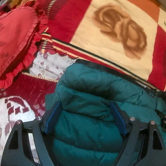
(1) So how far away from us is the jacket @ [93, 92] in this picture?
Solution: About 119 mm
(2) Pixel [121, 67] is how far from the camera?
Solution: About 200 mm
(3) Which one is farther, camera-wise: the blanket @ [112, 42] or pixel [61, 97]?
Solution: The blanket @ [112, 42]
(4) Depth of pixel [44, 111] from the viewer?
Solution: About 167 mm
